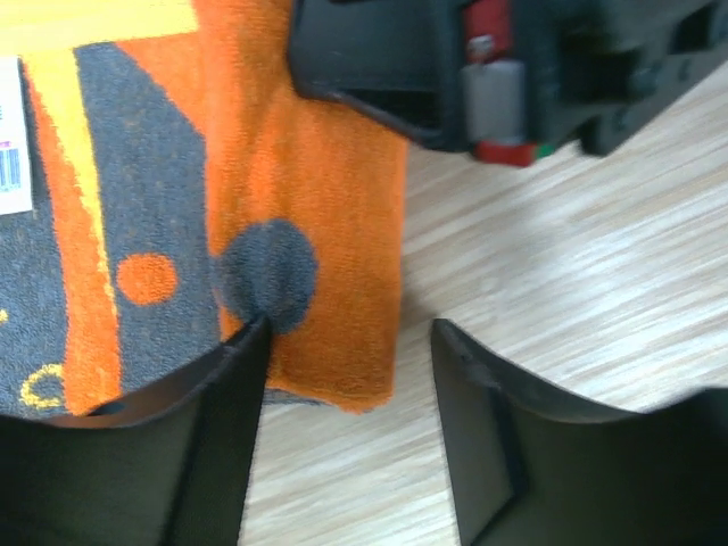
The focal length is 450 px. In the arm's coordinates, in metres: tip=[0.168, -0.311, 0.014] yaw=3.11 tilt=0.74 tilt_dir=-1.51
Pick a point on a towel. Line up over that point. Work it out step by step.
Towel: at (208, 199)
Spot straight below the gripper: (355, 330)
Gap right in the picture ~ -0.042 m
Gap up in the picture ~ 0.043 m
Picture right, in the arm's axes = (cos(yaw), sin(yaw)) = (cos(3.11), sin(3.11)) = (-1.000, 0.032)
Picture up, in the arm's axes = (-sin(yaw), cos(yaw)) = (-0.032, -1.000)
Move = gap right * picture right + gap up * picture up = -0.042 * (-1.000, 0.032) + 0.043 * (-0.032, -1.000) = (0.041, -0.044) m
Target = tip + move = (0.168, -0.311) + (0.041, -0.044) = (0.209, -0.355) m
Distance to move = sqrt(0.041**2 + (-0.044)**2) = 0.060 m
Already lined up (within 0.02 m)? 0.060 >= 0.02, so no
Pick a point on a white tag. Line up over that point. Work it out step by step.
White tag: at (16, 182)
Spot straight below the gripper: (355, 330)
Gap right in the picture ~ -0.106 m
Gap up in the picture ~ 0.048 m
Picture right, in the arm's axes = (cos(yaw), sin(yaw)) = (cos(3.11), sin(3.11)) = (-1.000, 0.032)
Picture up, in the arm's axes = (-sin(yaw), cos(yaw)) = (-0.032, -1.000)
Move = gap right * picture right + gap up * picture up = -0.106 * (-1.000, 0.032) + 0.048 * (-0.032, -1.000) = (0.104, -0.051) m
Target = tip + move = (0.168, -0.311) + (0.104, -0.051) = (0.272, -0.362) m
Distance to move = sqrt(0.104**2 + (-0.051)**2) = 0.116 m
Already lined up (within 0.02 m)? 0.116 >= 0.02, so no
